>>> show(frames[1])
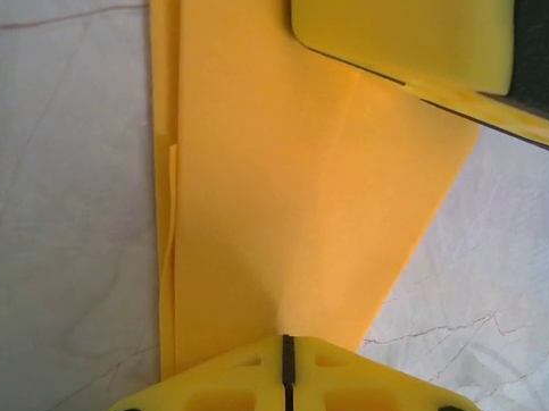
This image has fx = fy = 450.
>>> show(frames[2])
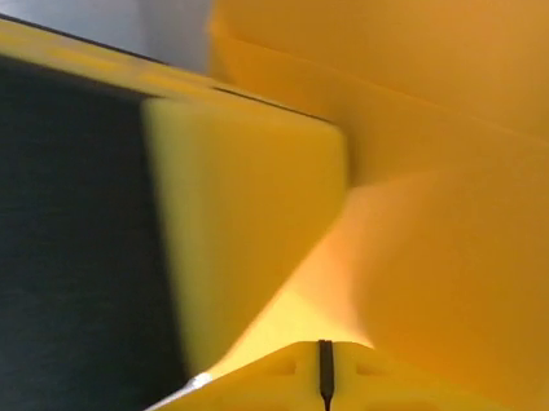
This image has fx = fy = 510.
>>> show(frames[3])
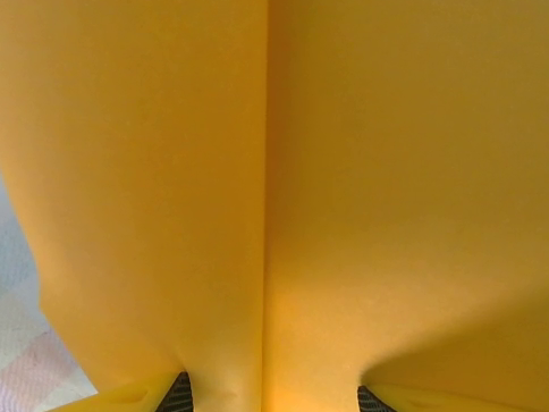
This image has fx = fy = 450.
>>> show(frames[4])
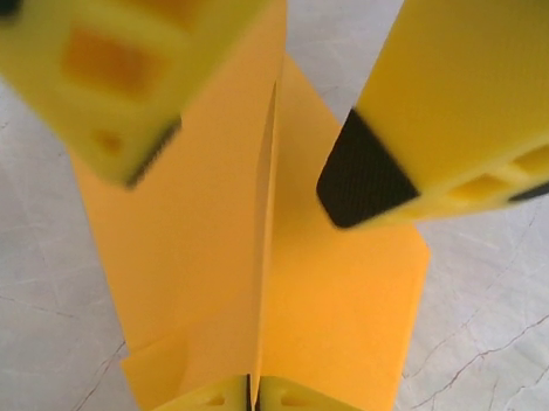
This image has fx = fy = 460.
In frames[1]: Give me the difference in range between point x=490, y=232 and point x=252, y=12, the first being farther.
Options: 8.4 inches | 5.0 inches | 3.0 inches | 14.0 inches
3.0 inches

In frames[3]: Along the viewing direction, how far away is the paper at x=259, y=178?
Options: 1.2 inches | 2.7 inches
2.7 inches

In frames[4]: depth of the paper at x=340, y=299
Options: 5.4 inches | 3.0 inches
5.4 inches

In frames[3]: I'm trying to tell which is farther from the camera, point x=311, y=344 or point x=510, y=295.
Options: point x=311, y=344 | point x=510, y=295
point x=311, y=344

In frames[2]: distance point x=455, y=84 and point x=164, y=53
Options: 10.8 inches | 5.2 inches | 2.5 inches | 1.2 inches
2.5 inches

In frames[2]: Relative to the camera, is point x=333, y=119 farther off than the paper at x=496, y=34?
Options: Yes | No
Yes

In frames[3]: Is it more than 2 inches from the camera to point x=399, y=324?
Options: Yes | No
Yes

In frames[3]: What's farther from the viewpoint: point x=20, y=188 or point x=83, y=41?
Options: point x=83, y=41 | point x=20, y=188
point x=20, y=188

